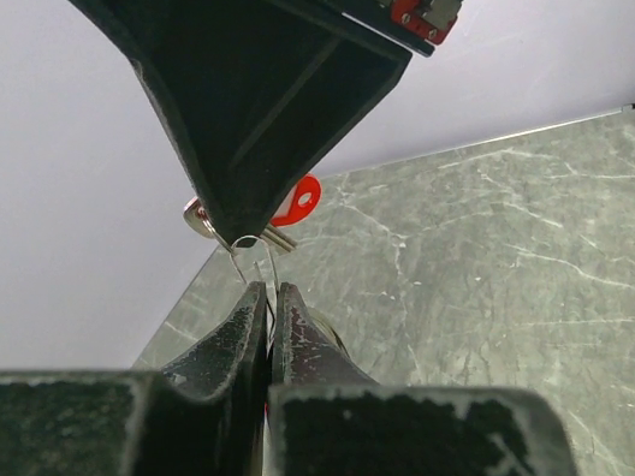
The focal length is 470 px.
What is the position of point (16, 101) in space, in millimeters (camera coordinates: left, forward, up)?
(410, 619, 186)

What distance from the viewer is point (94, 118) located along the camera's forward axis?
0.70 m

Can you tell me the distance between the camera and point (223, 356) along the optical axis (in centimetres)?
9.0

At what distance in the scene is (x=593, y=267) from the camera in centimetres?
43.0

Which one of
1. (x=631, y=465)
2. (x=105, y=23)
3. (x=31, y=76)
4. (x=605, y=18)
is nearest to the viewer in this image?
(x=105, y=23)

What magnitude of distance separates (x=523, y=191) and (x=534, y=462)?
0.56 metres

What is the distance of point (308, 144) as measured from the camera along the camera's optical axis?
5.34 inches

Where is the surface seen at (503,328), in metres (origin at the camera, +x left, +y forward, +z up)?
(-0.167, 0.430, -0.082)

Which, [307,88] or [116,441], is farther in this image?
[307,88]

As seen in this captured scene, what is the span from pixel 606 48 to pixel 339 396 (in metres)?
0.69

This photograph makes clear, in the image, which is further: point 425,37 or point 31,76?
point 31,76

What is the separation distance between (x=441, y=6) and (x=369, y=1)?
0.057 ft

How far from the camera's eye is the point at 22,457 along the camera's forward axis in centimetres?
3.4

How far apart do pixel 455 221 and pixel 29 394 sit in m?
0.57

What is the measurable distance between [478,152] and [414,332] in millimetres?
307

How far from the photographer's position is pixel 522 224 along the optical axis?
0.51 metres

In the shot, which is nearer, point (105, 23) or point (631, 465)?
point (105, 23)

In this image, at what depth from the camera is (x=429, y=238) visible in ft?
1.88

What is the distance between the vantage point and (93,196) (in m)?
0.70

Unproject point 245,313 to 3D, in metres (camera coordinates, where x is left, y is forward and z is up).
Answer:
(0.018, 0.118, -0.019)

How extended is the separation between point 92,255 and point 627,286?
26.18 inches

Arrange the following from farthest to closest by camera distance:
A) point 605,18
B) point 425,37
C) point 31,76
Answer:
1. point 31,76
2. point 605,18
3. point 425,37

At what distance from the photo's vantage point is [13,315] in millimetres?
604
